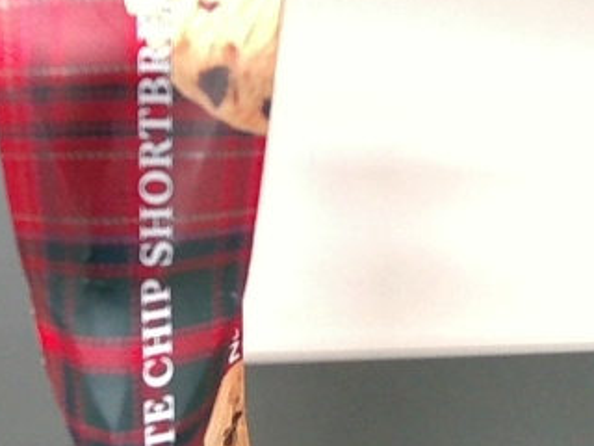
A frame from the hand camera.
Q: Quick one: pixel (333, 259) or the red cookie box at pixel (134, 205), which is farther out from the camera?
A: pixel (333, 259)
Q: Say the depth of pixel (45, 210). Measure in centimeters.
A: roughly 9.1 cm
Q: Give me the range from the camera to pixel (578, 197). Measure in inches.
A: roughly 16.4 in
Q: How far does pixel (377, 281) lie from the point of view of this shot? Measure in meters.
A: roughly 0.419 m
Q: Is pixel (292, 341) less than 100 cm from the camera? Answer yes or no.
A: yes
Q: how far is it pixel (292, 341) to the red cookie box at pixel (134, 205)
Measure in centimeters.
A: roughly 34.2 cm
